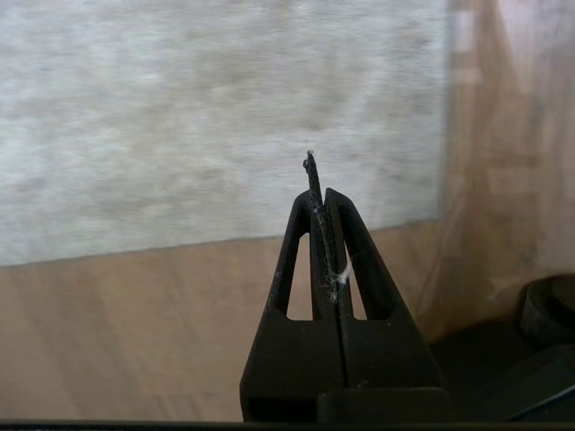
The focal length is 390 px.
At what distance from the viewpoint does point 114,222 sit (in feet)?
1.67

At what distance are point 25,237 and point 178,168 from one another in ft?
0.83

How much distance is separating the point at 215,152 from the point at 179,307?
24.7cm

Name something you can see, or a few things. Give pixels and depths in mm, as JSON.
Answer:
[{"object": "floor", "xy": [85, 335], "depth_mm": 601}]

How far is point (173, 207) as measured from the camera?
49.2 cm

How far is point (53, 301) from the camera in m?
0.58

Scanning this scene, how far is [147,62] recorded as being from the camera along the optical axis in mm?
422

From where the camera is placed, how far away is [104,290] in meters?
0.56

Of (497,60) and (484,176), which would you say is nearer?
(497,60)

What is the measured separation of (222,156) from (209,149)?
1.7cm

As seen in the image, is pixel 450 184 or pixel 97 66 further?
pixel 450 184

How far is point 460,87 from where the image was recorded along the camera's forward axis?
0.43 m

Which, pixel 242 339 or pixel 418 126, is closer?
pixel 418 126

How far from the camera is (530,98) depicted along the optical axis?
429 millimetres

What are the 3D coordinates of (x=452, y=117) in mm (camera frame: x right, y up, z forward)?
(187, 111, 441)

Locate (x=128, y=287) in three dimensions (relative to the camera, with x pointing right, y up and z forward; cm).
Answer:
(-23.0, -10.3, 55.8)

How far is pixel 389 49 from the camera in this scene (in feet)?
1.32

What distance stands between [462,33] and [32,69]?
47.1cm
